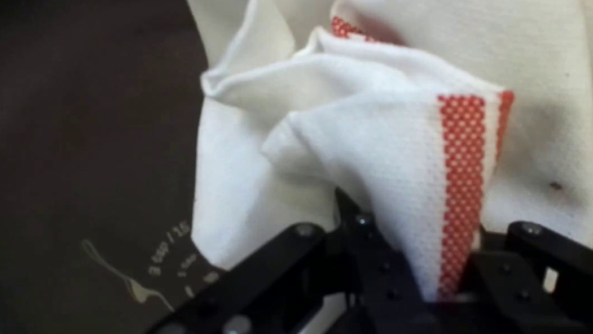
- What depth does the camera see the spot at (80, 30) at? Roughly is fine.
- 19 centimeters
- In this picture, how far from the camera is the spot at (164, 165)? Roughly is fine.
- 20 centimeters
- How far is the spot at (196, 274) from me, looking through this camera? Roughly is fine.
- 21 centimeters
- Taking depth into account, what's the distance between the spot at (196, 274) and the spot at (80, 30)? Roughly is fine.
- 13 centimeters
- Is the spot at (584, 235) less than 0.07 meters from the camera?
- no
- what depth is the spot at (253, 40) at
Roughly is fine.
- 14 centimeters
